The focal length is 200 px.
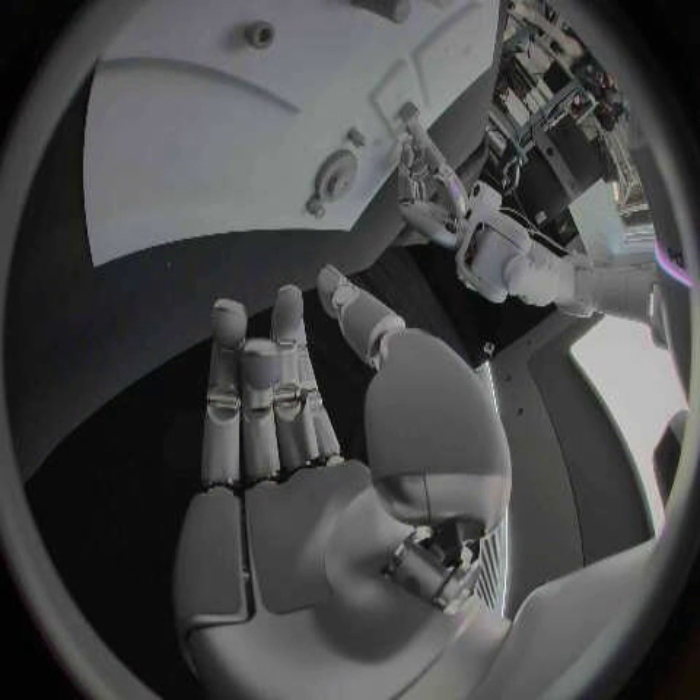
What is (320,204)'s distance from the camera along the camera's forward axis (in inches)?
8.77

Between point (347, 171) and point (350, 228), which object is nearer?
point (347, 171)

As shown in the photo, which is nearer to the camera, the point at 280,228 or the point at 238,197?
the point at 238,197

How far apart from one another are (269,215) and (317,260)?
0.209 m

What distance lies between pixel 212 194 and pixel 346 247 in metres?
0.371

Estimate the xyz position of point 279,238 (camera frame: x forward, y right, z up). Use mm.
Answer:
(247, -90, 121)

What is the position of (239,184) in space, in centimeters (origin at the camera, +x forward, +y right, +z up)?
(13.5, -9.2, 11.5)

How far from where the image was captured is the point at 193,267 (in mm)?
165

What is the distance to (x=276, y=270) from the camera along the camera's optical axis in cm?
30.7

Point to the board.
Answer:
[191,162]

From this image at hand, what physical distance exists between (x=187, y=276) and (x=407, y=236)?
3.824 feet

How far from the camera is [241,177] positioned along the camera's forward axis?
0.131 metres

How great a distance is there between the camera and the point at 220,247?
0.178 meters

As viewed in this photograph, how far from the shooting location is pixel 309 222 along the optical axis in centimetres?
26.2

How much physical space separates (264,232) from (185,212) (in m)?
0.111

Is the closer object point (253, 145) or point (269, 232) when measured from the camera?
point (253, 145)

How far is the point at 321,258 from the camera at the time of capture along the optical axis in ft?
1.339

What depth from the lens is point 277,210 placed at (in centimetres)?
19.7
